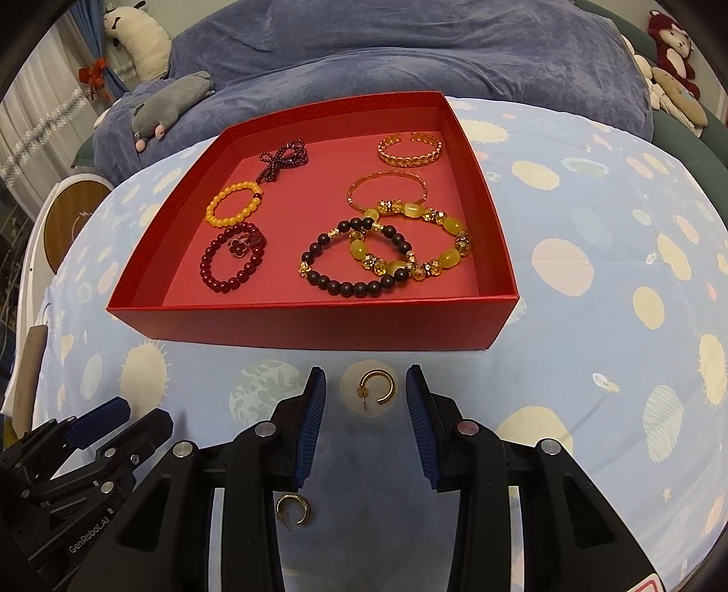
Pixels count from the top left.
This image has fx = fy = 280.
**Which is further off, point (226, 293) or point (588, 308)?
A. point (588, 308) B. point (226, 293)**
B. point (226, 293)

**checking depth order, point (346, 129) or point (200, 370) nearer the camera?
A. point (200, 370) B. point (346, 129)**
A. point (200, 370)

**the depth at point (565, 267)?
A. 0.039 m B. 0.076 m C. 0.288 m D. 0.148 m**
D. 0.148 m

**the camera and point (454, 496) more than 0.059 m apart?
A. Yes B. No**
A. Yes

**What's the depth to point (547, 219)?
A. 0.604 m B. 0.170 m C. 0.090 m D. 0.320 m**
B. 0.170 m

